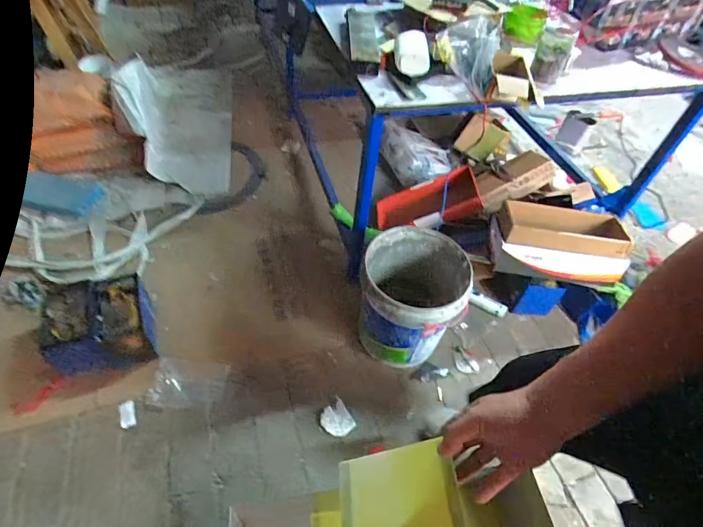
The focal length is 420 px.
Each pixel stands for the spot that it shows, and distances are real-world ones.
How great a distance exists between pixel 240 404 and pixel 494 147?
1569mm

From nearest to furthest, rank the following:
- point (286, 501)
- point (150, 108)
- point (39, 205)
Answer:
point (286, 501) < point (39, 205) < point (150, 108)

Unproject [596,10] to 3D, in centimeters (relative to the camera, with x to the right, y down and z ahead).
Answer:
(63.5, -65.6, 110.0)

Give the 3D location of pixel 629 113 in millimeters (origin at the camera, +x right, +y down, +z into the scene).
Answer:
(1474, -797, 2254)

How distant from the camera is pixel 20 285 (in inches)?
55.90

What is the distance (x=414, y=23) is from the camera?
1.133 m

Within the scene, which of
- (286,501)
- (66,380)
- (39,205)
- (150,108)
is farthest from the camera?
(150,108)

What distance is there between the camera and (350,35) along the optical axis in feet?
4.096

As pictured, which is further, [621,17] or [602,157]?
[602,157]

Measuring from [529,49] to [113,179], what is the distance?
164.6 centimetres

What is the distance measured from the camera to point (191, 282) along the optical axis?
1.555 meters

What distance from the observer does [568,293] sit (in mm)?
1404

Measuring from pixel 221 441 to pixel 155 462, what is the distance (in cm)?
17.2

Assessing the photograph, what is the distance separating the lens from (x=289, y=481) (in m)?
1.121

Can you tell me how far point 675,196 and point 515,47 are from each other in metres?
1.488

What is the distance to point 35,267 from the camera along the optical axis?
59.06 inches

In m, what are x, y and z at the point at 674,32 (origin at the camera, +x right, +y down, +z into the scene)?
(1.011, -0.722, 1.327)

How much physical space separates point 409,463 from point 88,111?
1.908 meters

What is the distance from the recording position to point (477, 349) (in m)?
1.391

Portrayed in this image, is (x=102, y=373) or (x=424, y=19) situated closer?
(x=424, y=19)

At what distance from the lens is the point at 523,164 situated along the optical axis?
161.1 centimetres

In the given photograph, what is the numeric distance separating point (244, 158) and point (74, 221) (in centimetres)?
76.3

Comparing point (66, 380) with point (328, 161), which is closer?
point (66, 380)
